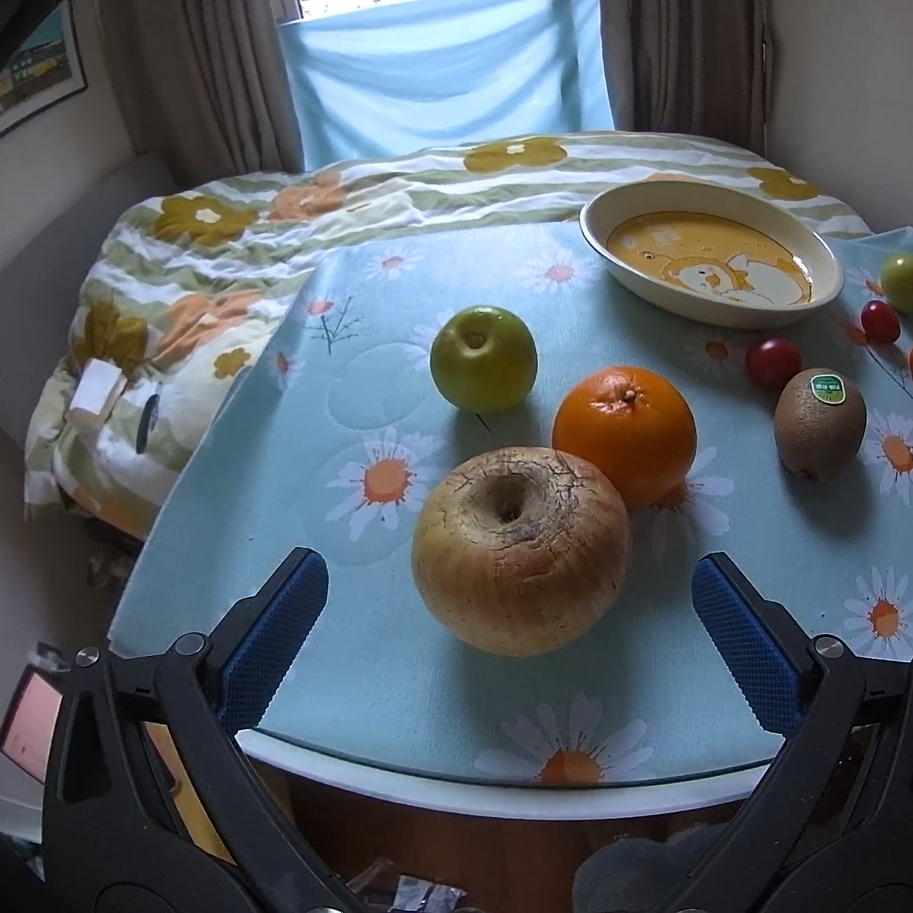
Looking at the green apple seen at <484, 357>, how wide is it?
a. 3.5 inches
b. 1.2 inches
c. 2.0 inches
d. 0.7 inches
c

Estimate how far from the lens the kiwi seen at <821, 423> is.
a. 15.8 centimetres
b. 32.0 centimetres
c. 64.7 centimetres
a

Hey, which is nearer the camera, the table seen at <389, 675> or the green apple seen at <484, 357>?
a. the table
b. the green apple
a

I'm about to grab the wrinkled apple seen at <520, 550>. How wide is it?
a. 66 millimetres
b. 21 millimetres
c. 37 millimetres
a

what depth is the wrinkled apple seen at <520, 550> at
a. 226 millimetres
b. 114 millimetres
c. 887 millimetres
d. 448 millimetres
b

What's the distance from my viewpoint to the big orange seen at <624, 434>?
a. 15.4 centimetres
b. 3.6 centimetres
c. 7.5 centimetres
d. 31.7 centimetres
a

